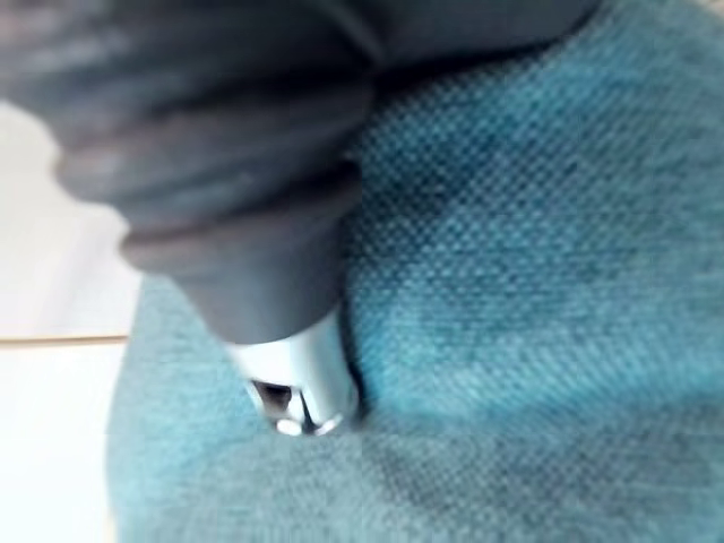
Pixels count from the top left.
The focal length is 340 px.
Which lies at the greater depth: the point at (188, 273) or the point at (95, 110)?
(1) the point at (188, 273)
(2) the point at (95, 110)
-> 1
Can you tell me which is farther away, the point at (311, 43) or the point at (546, 183)?
(1) the point at (311, 43)
(2) the point at (546, 183)
-> 2
Could you tell me how far apart the point at (546, 183) and the point at (188, 273) really are?
(1) 3.9 inches
(2) 15.6 inches
(3) 7.8 inches
-> 1
